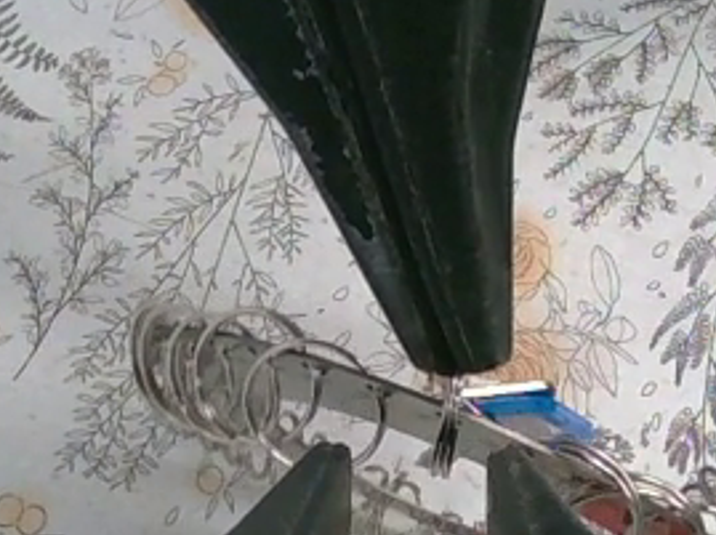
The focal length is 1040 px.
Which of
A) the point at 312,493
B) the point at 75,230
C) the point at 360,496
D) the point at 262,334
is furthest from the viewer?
the point at 75,230

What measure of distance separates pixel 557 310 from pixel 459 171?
0.22 m

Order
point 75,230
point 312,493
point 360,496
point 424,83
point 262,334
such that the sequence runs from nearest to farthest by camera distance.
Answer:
point 424,83 → point 312,493 → point 360,496 → point 262,334 → point 75,230

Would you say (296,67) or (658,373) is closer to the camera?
(296,67)

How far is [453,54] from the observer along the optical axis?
0.10m

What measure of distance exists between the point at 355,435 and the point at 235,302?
0.06 metres

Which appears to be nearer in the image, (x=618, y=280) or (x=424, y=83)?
(x=424, y=83)

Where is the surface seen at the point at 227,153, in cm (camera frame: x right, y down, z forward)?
(-4.3, -3.7, 35.1)

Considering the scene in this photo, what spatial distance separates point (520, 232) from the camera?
330mm

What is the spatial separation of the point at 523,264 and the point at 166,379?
11.5 cm

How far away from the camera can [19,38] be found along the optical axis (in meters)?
0.38

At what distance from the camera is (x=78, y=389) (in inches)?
12.47

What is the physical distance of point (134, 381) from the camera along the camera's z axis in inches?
12.45

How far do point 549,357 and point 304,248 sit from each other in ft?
0.28

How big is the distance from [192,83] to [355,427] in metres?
0.14

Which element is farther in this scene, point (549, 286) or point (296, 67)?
point (549, 286)

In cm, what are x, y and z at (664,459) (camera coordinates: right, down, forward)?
(9.0, 5.6, 29.4)

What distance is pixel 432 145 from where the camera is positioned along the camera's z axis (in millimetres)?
105

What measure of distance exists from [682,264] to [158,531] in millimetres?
178

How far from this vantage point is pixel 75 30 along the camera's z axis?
0.38 m

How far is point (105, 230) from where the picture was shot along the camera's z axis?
0.34m

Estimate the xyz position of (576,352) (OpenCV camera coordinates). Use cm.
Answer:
(6.7, 2.6, 31.1)

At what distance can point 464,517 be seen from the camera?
0.954ft
